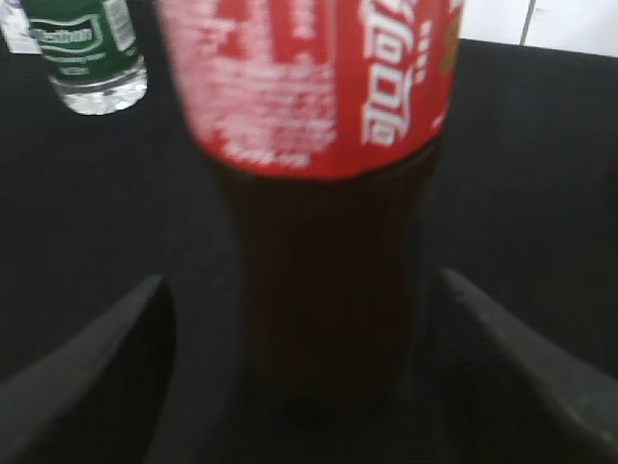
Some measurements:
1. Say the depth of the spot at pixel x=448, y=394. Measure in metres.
0.106 m or so.
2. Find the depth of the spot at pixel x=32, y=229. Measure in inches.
Somewhere near 9.0 in.
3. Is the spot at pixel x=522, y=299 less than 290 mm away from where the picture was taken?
yes
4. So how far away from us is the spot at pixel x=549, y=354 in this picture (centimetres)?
Depth: 8.0 cm.
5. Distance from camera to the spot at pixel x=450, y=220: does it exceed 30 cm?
no
